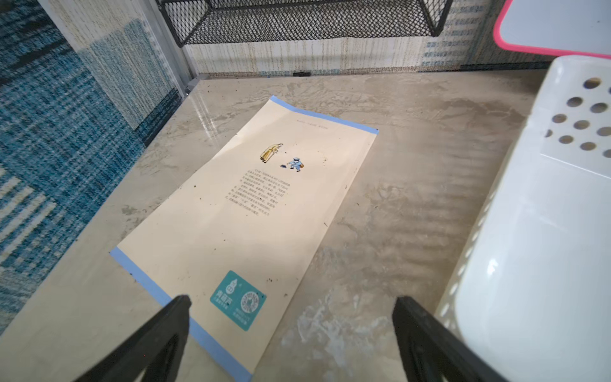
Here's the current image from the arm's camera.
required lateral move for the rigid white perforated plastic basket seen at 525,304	right
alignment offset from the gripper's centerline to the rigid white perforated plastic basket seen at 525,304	right: 15 cm, then down: 4 cm
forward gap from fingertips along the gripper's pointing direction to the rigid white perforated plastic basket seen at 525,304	3 cm
